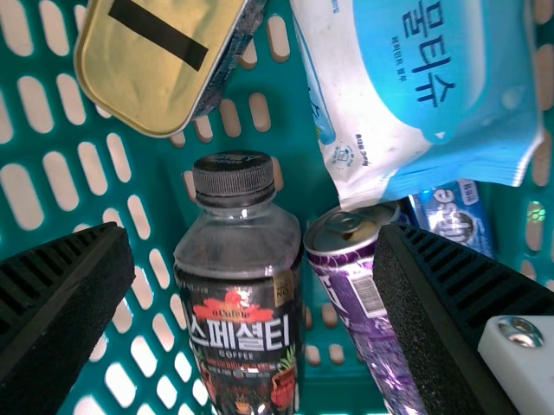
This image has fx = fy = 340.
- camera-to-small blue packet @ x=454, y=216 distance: 17.6 cm.
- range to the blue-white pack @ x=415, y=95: 13.3 cm.
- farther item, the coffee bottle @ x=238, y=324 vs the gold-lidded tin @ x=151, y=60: The coffee bottle.
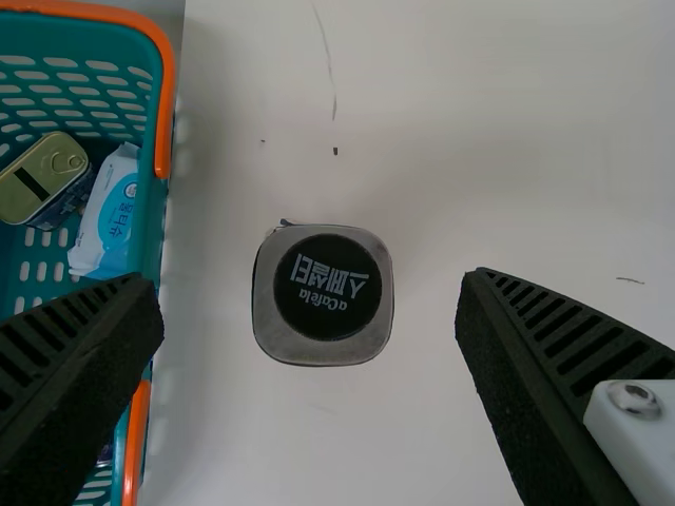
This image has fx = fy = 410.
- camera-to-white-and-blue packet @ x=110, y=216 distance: 40.1 cm.
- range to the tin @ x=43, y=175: 40.3 cm.
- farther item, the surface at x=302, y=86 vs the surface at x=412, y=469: The surface at x=302, y=86.
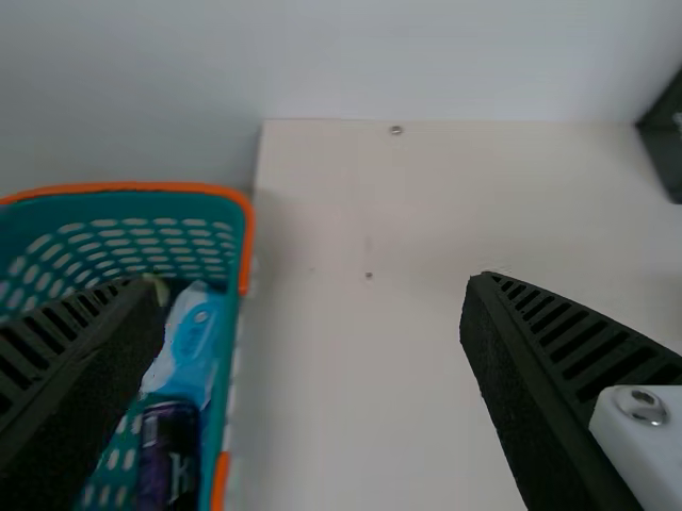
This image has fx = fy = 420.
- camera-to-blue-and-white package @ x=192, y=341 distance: 48.5 cm.
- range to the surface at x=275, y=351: 39.0 cm.
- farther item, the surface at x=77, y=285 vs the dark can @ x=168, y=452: The surface at x=77, y=285.
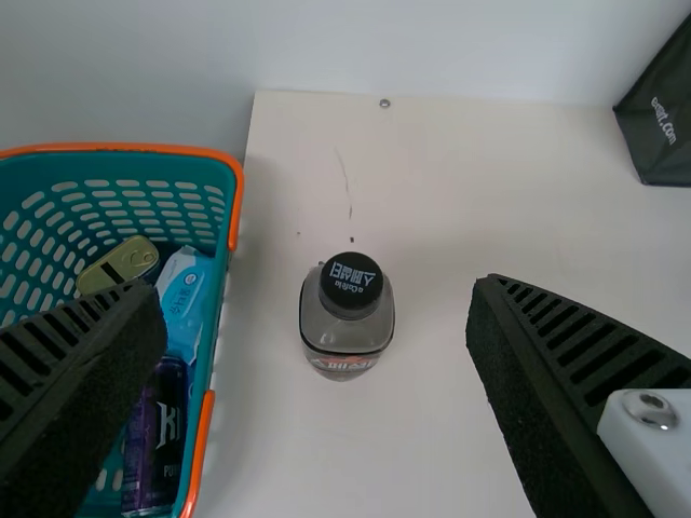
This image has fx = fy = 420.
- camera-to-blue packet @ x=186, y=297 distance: 51.2 cm.
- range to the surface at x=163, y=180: 48.0 cm.
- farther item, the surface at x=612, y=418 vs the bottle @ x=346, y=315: The bottle @ x=346, y=315.
